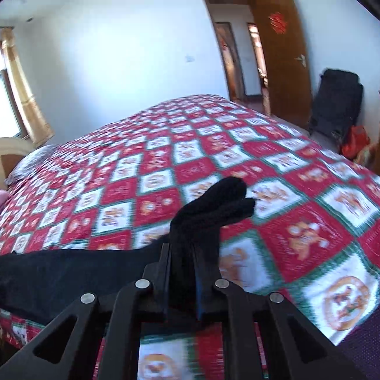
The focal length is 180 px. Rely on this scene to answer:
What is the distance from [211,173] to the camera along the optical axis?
397 millimetres

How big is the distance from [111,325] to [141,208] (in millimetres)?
314

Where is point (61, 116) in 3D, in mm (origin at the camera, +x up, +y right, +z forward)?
(1109, -1830, 1949)

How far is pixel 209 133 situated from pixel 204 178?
0.926ft

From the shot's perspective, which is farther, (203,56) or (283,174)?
(203,56)

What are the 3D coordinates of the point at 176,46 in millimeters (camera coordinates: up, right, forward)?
(1883, -139, 1791)

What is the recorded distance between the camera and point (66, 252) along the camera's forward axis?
0.886 ft

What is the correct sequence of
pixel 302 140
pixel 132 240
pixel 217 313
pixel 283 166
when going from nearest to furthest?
1. pixel 217 313
2. pixel 132 240
3. pixel 283 166
4. pixel 302 140

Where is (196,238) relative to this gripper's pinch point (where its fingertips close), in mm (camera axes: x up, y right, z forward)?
(8, 12, 6)

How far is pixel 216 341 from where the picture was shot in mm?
117

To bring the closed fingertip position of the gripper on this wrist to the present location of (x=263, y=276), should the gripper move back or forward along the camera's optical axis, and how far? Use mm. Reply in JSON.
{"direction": "forward", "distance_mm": 28}

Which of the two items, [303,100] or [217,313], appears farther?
[303,100]

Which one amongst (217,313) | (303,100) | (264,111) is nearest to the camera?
(217,313)

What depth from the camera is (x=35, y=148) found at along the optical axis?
1.413m

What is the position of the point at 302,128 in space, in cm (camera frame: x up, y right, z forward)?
(87.5, 157.2, 204.7)

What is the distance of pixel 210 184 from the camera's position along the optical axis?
359 millimetres

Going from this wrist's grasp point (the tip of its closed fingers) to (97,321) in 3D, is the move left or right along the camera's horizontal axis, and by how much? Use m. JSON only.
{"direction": "left", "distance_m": 0.031}

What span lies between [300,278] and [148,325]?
163mm

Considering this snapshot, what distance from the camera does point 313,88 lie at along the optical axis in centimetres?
154.7

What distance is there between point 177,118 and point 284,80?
215.7 cm

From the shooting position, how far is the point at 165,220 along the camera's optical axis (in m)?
0.308

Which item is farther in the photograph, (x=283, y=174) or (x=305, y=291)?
(x=283, y=174)

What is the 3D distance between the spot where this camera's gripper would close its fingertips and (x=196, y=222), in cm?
2.5

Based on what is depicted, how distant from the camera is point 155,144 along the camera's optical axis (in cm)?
62.1

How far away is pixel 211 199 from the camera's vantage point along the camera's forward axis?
0.472ft

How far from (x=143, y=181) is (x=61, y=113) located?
2.524 m

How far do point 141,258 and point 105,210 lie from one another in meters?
0.192
